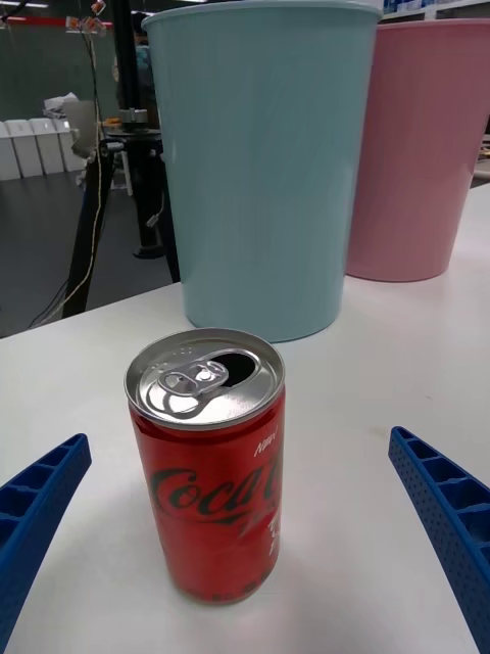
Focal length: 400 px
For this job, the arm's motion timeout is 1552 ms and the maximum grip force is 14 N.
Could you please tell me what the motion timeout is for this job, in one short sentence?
The motion timeout is 1552 ms.
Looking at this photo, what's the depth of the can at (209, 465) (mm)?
118 mm
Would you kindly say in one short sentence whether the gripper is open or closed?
The gripper is open.
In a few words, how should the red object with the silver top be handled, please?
Gently, keeping it upright
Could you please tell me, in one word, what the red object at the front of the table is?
Can
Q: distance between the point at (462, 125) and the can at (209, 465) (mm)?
374 mm
